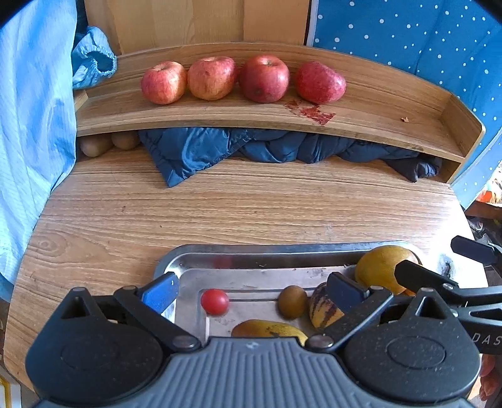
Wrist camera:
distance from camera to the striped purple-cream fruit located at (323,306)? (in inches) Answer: 6.8 in
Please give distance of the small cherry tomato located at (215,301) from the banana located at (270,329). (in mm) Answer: 58 mm
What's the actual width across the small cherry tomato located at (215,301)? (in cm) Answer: 2.6 cm
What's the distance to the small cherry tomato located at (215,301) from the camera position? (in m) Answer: 0.194 m
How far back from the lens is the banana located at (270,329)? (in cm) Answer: 16.0 cm
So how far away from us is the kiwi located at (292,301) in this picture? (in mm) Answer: 193 mm
